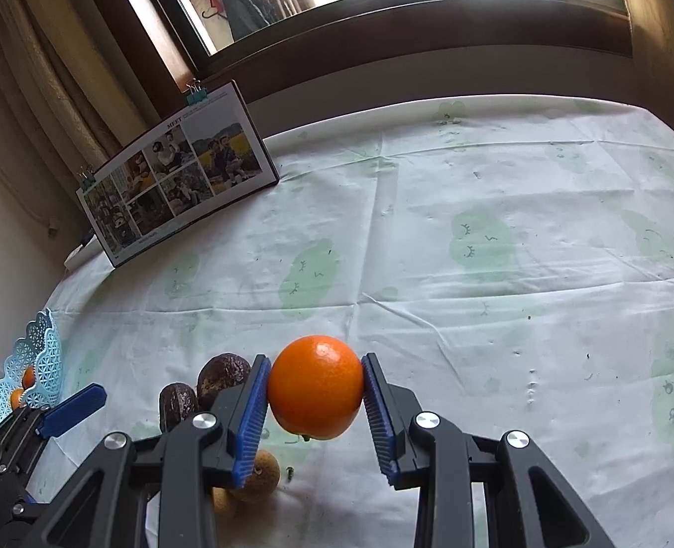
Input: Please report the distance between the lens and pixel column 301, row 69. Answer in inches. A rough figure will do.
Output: About 23 inches from the camera.
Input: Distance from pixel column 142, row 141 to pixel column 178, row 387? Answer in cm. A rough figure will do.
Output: About 33 centimetres apart.
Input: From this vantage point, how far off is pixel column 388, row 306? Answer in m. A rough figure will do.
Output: 0.18 metres, roughly.
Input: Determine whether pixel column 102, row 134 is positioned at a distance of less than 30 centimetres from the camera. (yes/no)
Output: No
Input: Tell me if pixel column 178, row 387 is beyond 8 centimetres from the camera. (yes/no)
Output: Yes
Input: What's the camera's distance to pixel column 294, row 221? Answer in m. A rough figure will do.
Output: Its depth is about 0.28 metres.
